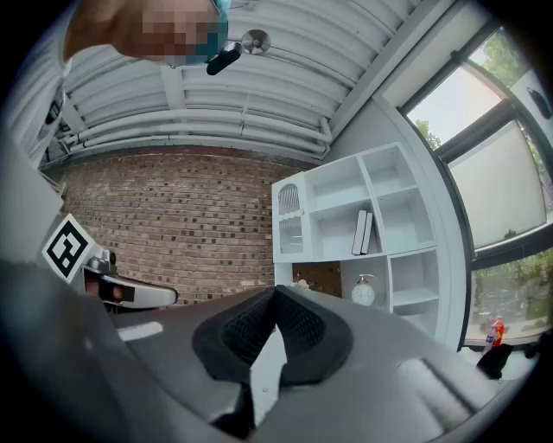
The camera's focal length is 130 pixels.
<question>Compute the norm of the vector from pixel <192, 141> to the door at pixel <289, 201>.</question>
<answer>I get 1387mm.</answer>
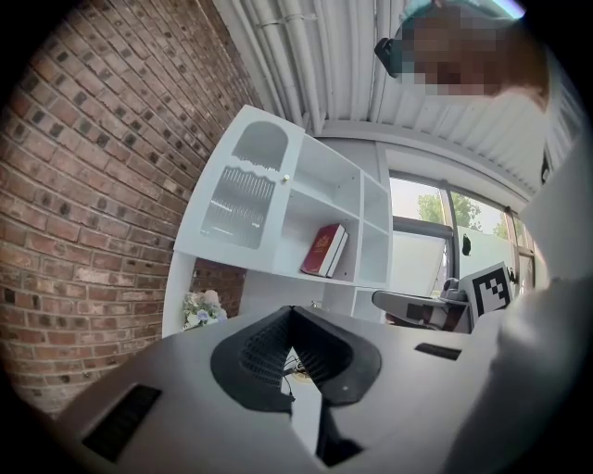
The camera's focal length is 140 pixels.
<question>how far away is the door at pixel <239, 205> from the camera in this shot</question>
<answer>It's roughly 421mm from the lens.</answer>
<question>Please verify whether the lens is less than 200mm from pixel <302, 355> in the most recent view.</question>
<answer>yes</answer>
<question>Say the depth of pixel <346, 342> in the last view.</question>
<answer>Pixel <346, 342> in the last view sits about 57mm away.</answer>
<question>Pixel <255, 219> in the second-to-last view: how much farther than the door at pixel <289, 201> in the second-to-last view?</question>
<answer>Pixel <255, 219> in the second-to-last view is 274mm farther back.</answer>
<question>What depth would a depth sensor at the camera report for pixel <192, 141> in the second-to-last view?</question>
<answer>Depth: 1251mm.</answer>
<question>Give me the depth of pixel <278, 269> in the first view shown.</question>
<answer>That's 927mm.</answer>
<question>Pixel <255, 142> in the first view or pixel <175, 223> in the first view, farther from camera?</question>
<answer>My answer is pixel <255, 142> in the first view.</answer>
